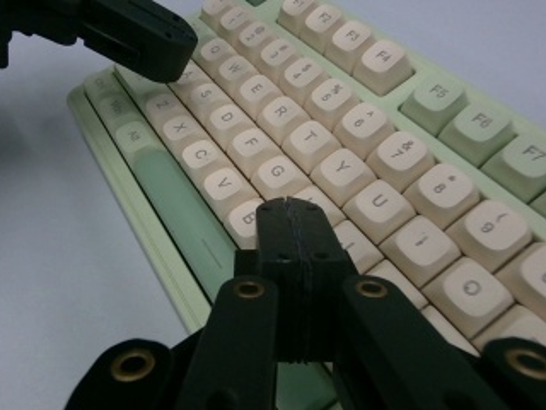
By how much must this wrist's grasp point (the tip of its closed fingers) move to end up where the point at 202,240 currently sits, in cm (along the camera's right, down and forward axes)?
(-2.8, 0.6, 2.0)

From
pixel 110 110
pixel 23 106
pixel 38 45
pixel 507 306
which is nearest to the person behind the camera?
pixel 507 306

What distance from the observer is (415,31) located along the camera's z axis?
0.22 meters

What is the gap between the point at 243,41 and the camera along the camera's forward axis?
0.18 meters

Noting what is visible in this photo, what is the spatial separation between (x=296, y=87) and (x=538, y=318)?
0.381 feet

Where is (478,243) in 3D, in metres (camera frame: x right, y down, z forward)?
(0.062, 0.012, 0.115)

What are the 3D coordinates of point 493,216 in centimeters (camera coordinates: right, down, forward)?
(6.7, 0.3, 11.6)

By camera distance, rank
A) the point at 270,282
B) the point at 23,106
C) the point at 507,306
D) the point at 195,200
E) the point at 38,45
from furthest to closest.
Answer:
the point at 38,45
the point at 23,106
the point at 195,200
the point at 507,306
the point at 270,282

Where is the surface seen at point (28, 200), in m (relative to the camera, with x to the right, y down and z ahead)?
(-0.130, -0.002, 0.189)

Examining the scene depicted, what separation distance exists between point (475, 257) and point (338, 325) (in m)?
0.07

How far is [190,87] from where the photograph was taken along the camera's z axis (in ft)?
0.57

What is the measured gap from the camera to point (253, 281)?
0.236 ft

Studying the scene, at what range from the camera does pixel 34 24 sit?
13.1 cm

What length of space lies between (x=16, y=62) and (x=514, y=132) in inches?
12.10

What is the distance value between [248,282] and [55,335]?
122mm

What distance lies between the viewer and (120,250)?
166 mm

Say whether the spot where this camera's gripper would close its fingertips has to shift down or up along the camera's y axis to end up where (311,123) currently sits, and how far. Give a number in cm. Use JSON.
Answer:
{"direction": "up", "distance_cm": 3.9}

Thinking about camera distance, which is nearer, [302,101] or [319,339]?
[319,339]

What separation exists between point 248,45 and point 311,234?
5.14 inches

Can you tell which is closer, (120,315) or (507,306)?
(507,306)

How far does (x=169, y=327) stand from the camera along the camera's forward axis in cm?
14.5

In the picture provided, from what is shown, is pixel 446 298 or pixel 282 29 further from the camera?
pixel 282 29

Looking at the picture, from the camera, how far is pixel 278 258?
0.238 feet

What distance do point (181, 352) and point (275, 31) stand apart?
0.560 ft

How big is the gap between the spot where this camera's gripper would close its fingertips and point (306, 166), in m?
0.04

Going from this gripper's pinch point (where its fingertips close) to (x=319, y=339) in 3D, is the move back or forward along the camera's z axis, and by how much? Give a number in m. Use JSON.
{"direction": "back", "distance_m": 0.038}

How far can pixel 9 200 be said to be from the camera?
19.0 cm
